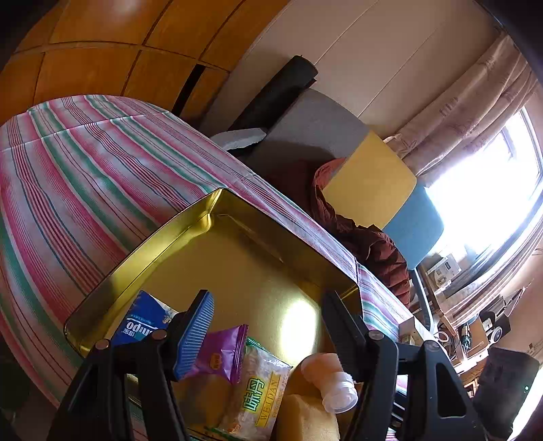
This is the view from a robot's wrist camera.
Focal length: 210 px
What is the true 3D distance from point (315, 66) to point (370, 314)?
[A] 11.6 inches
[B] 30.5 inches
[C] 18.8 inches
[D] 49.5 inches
[D] 49.5 inches
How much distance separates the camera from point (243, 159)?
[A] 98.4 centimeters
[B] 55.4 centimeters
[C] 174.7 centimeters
[A] 98.4 centimeters
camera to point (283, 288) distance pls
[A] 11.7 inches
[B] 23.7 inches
[A] 11.7 inches
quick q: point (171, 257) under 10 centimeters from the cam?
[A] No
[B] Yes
[A] No
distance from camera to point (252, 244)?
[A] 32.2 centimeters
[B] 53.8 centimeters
[A] 32.2 centimeters
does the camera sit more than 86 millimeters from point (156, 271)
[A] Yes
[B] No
[A] Yes
